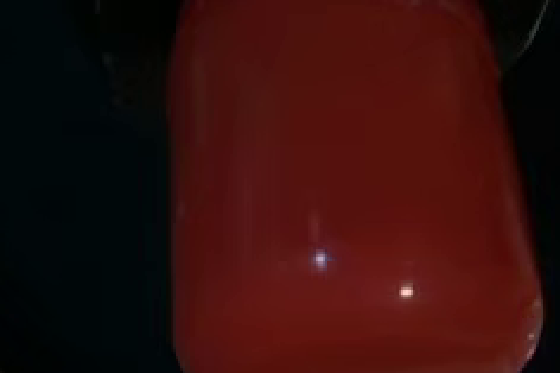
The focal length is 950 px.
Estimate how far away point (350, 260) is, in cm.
6.2
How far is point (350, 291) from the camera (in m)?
0.062
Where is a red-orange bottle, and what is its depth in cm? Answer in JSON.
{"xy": [345, 224], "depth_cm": 6.2}
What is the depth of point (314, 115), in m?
0.064
